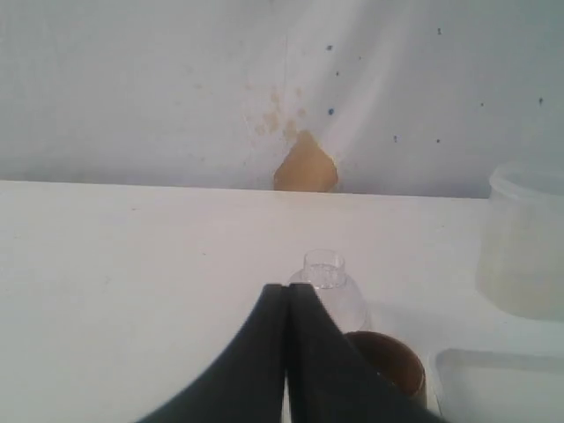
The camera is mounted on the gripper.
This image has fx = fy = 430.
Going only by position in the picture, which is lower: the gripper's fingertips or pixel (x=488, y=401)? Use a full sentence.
Pixel (x=488, y=401) is lower in the picture.
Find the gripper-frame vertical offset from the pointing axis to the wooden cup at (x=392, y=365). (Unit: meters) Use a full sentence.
In the gripper frame, the vertical correction needed to align with the wooden cup at (x=392, y=365) is 0.147 meters down.
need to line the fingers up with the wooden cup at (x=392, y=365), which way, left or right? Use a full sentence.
To bring the tool in line with the wooden cup at (x=392, y=365), nudge it right.
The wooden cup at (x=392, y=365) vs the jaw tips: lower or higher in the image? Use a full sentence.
In the image, the wooden cup at (x=392, y=365) appears lower than the jaw tips.
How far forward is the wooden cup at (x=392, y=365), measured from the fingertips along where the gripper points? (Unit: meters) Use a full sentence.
The forward distance from the fingertips along the approach axis to the wooden cup at (x=392, y=365) is 0.141 meters.
